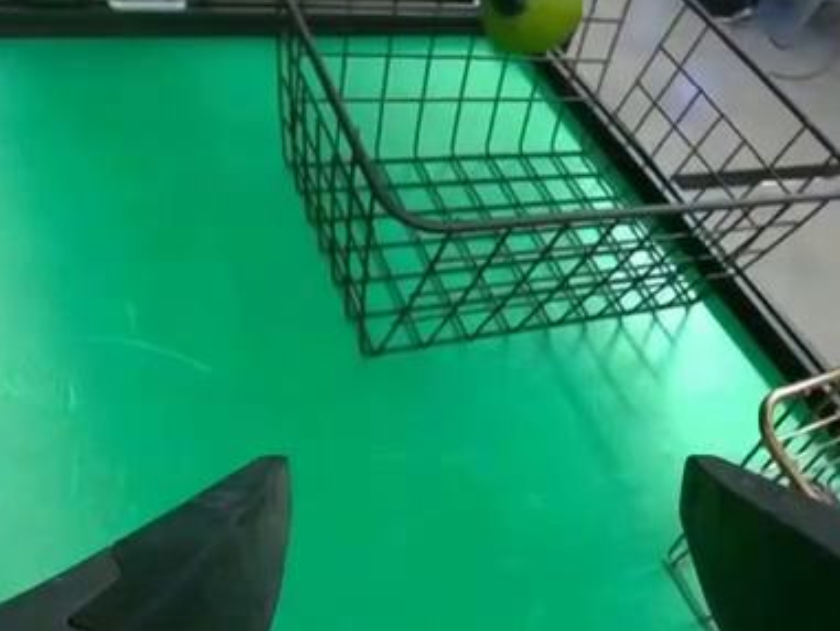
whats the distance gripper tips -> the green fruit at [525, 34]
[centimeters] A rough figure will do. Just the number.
25

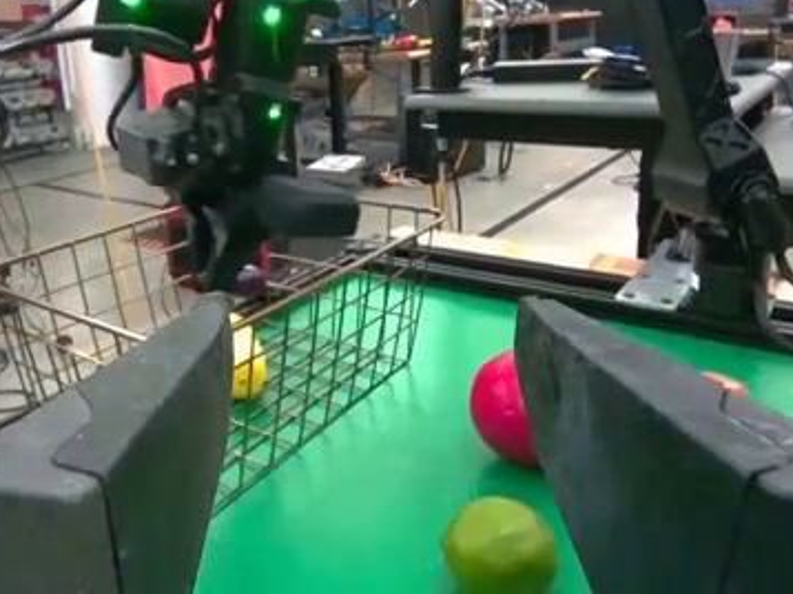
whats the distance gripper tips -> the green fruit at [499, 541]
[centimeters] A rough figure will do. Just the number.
27

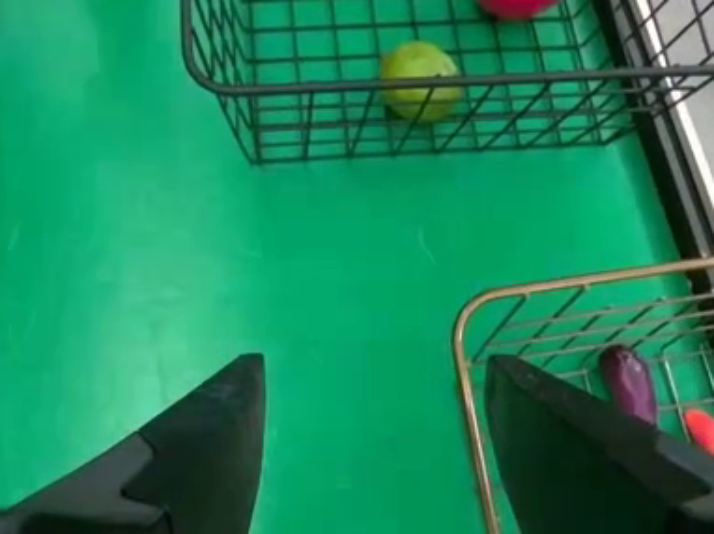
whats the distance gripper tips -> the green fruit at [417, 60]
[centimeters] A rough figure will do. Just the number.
30

